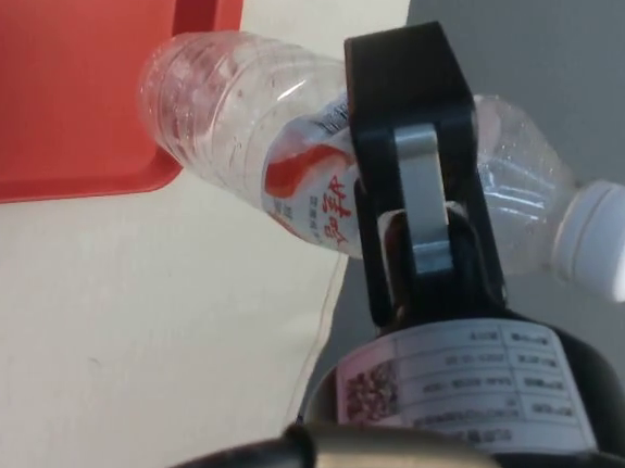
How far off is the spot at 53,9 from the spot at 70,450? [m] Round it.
0.36

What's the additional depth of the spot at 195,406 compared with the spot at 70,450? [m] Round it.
0.08

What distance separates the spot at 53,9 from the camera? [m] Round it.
0.41

